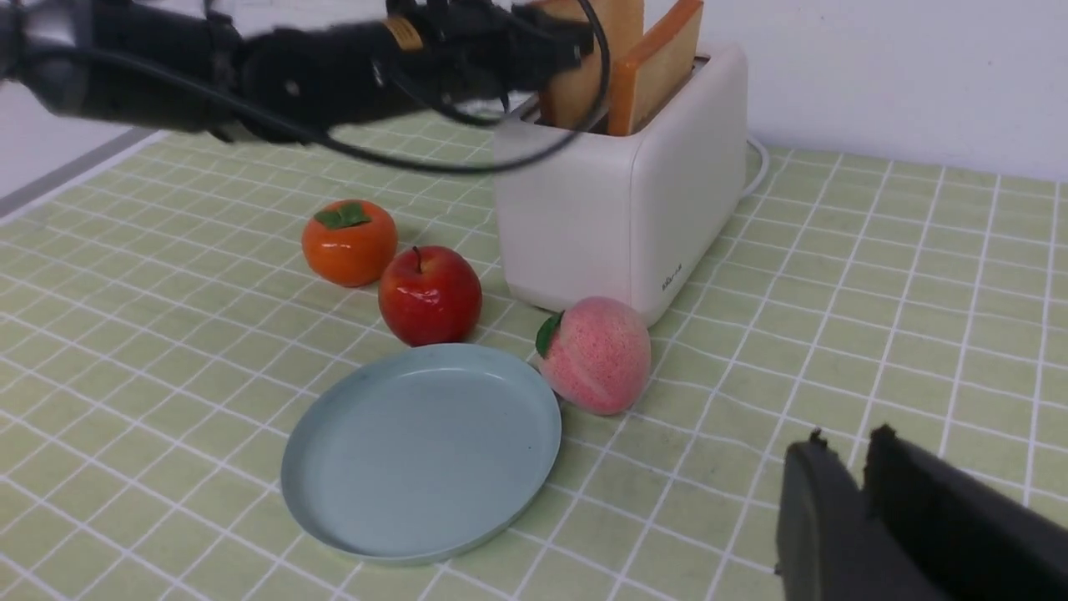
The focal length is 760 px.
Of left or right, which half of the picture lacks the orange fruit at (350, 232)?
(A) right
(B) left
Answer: (A) right
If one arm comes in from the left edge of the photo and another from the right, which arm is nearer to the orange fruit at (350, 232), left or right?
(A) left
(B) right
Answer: (A) left
